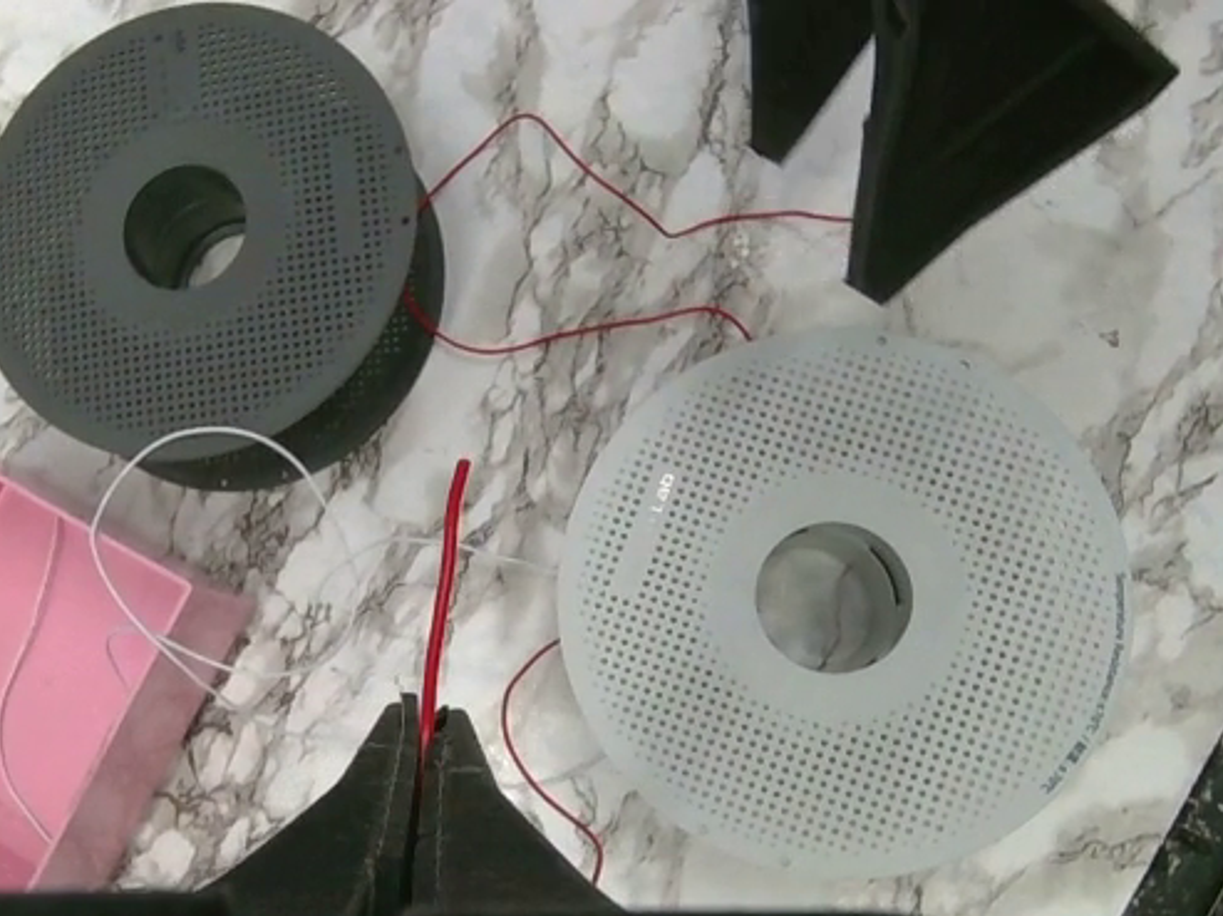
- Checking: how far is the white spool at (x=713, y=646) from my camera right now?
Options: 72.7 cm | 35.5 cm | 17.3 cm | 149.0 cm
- 35.5 cm
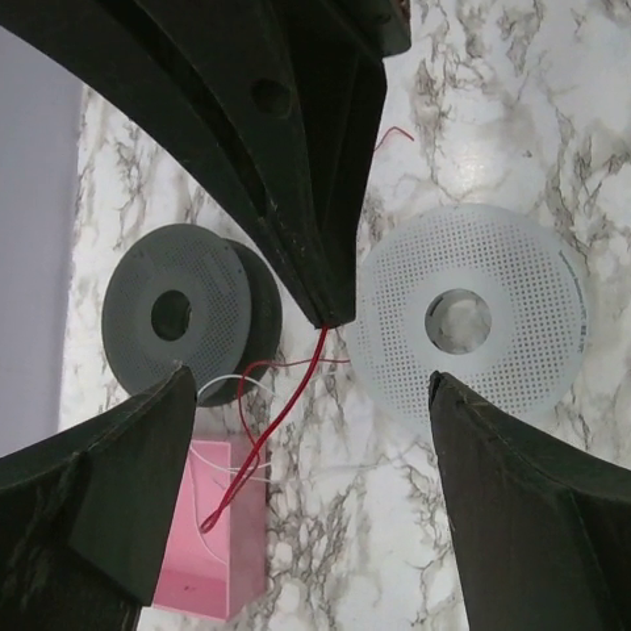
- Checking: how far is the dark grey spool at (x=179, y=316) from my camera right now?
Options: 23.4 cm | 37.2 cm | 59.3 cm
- 59.3 cm
